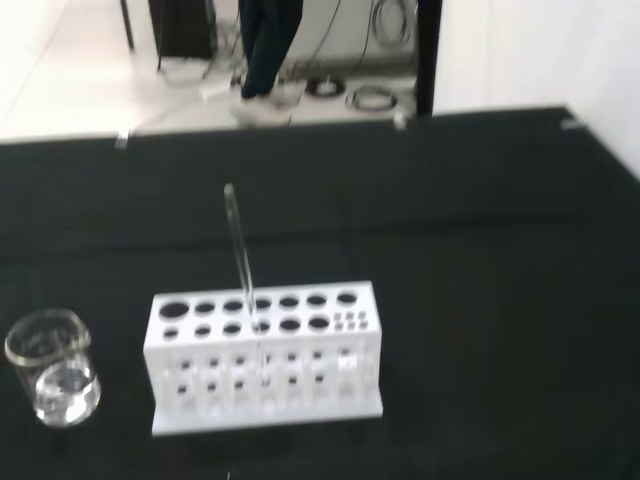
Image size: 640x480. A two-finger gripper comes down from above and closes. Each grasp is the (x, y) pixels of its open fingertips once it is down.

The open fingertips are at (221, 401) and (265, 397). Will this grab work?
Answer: No

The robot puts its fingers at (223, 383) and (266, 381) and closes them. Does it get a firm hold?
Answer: No

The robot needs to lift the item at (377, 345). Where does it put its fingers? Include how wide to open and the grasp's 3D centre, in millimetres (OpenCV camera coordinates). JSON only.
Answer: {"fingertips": [[214, 213], [253, 212]], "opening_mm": 34, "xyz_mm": [-77, -24, 527]}

